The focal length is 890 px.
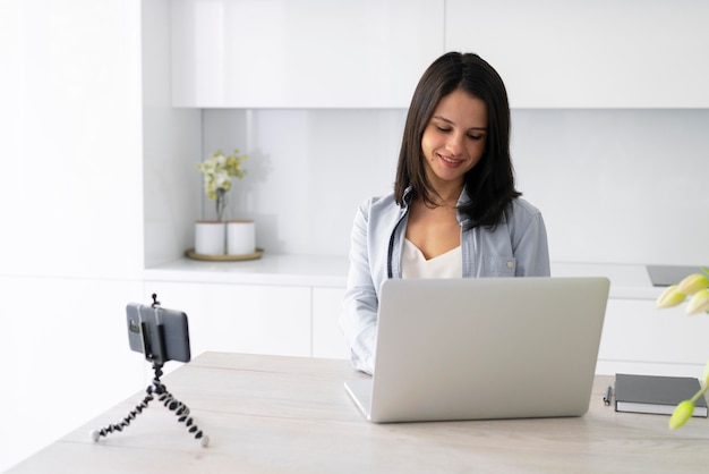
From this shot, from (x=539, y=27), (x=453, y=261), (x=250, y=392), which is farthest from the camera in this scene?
(x=539, y=27)

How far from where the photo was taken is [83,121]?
3.33m

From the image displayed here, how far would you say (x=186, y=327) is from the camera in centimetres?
145

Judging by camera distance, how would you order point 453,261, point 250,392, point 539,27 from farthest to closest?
point 539,27 → point 453,261 → point 250,392

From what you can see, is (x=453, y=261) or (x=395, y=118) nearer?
(x=453, y=261)

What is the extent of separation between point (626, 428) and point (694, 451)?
143mm

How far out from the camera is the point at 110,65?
3.30 meters

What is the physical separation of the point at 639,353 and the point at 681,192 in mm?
831

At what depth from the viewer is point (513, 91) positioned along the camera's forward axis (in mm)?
3271

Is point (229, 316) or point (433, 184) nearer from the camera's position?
point (433, 184)

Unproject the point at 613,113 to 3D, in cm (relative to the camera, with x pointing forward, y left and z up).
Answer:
(357, -104, 50)

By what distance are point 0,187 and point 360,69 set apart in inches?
57.6

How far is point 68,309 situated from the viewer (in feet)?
11.1

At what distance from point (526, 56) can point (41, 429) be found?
2347 mm

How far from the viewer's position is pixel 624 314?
305cm

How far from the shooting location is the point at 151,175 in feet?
11.1

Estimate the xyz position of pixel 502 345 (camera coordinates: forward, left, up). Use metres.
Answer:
(1.50, -0.25, -0.18)

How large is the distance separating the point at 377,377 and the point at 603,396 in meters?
0.54

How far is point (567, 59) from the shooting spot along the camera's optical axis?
323 centimetres

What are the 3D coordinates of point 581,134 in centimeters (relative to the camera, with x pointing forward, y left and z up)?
(360, -92, 42)

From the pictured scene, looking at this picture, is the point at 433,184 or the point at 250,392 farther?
the point at 433,184

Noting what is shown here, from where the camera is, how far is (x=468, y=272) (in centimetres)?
214

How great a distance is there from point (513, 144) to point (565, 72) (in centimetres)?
47
